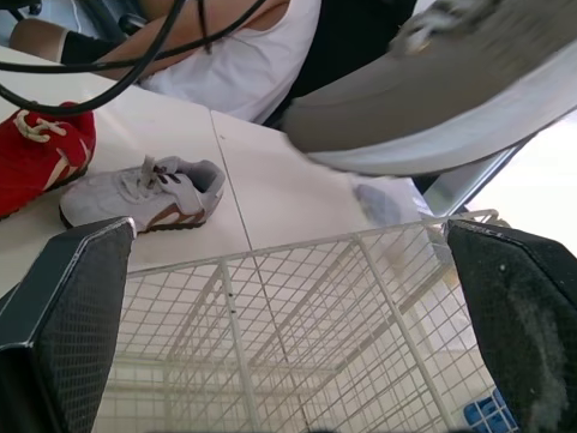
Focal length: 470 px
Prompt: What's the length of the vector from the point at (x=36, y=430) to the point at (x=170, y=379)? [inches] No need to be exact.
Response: Estimated: 12 in.

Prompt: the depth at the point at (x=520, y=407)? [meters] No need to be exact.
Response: It's about 0.08 m away.

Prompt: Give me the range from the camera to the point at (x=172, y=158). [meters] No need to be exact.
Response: The depth is 0.45 m.

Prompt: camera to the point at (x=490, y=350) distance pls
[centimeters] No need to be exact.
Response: About 9 cm.

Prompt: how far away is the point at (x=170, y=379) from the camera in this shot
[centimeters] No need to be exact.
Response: 35 cm from the camera.

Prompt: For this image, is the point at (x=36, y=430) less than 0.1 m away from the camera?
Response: yes

